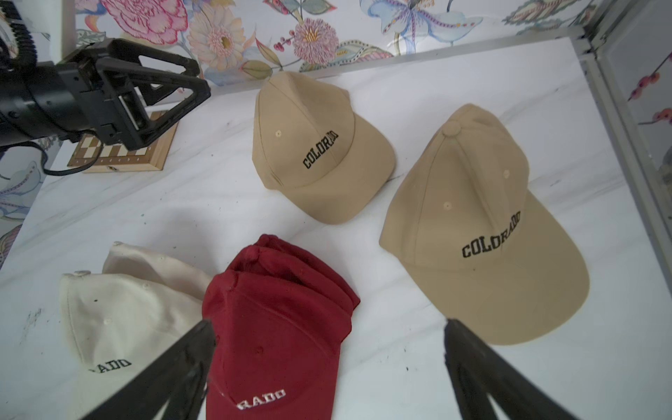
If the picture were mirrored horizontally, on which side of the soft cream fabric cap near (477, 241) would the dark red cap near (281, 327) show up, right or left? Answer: Right
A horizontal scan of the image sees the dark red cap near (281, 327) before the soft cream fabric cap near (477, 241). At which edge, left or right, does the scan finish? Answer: Right
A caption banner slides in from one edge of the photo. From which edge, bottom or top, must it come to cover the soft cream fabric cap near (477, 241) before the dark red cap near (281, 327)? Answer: Top
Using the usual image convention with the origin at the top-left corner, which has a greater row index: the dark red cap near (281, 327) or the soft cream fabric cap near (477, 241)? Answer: The dark red cap
